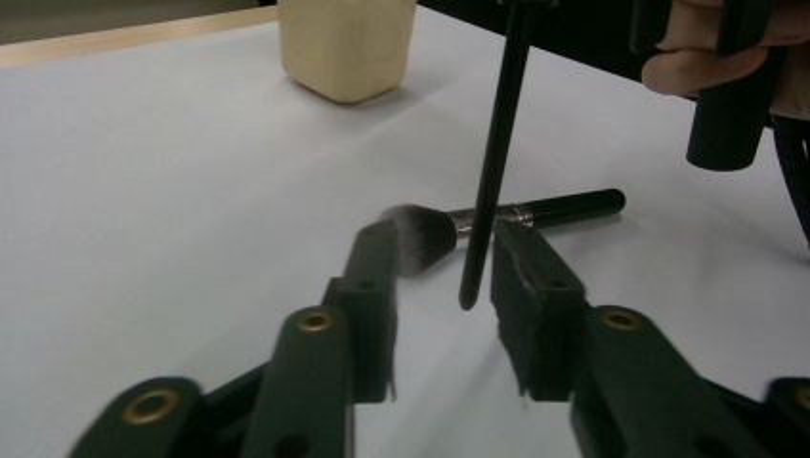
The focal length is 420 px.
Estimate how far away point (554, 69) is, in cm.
44.8
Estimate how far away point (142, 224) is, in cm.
20.1
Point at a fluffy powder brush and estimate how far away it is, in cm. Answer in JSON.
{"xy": [516, 210], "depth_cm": 22.5}
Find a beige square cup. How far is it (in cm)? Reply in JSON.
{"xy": [346, 44], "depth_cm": 28.2}
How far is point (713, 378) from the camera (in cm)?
18.7
